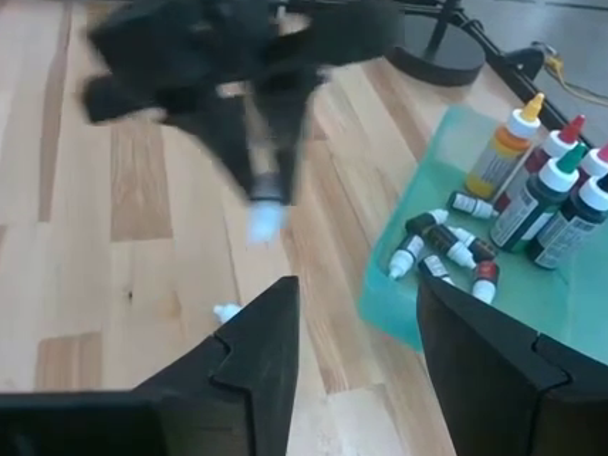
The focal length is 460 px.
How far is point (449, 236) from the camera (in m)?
0.41
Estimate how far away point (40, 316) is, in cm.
30.6
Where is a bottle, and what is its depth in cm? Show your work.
Pixel: (543, 195)
Edge pixels: (525, 183), (556, 209)
Size in pixels = √((556 − 525)² + (209 − 183)²) = 40 px
Real size ≈ 3.3 cm
Distance from the camera = focal length × real size / size in pixels = 460 × 3.3 / 40 = 38.0 cm
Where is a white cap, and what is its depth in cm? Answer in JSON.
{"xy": [595, 198], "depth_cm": 37.4}
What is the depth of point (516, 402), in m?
0.06
